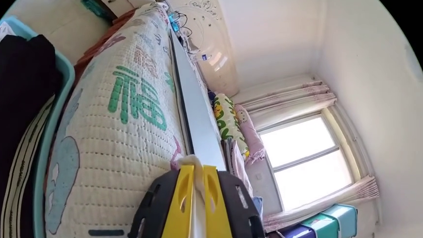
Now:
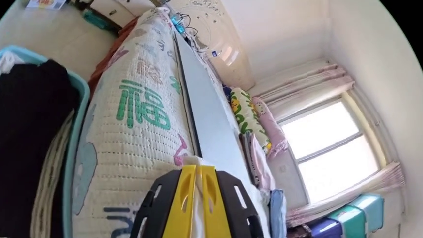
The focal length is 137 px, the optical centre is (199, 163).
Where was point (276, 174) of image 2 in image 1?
[252, 181]
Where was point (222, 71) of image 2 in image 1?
[209, 75]
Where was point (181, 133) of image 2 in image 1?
[176, 135]
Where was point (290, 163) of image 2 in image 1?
[266, 172]
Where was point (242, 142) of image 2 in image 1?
[223, 147]
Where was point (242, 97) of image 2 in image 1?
[225, 104]
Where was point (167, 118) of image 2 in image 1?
[163, 116]
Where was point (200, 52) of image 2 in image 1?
[190, 53]
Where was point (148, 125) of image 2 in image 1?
[145, 123]
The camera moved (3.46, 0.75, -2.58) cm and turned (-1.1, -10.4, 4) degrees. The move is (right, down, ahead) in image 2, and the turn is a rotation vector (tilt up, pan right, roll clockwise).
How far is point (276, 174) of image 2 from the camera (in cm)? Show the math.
Match in image 1: (252, 181)
Lens distortion: too large to triangulate
Estimated depth ≈ 206.0 cm
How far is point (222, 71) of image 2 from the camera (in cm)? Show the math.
Match in image 1: (209, 75)
Lens distortion: too large to triangulate
Estimated depth ≈ 213.7 cm
